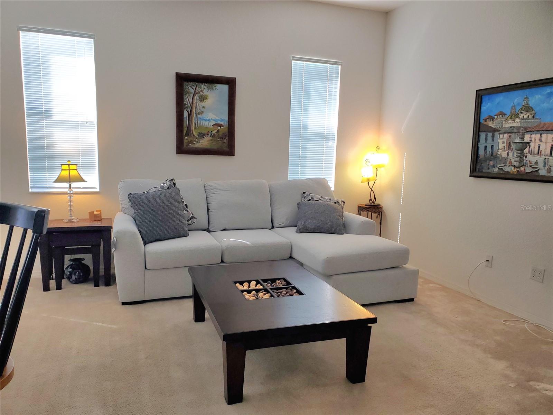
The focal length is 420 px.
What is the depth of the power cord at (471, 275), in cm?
377.7
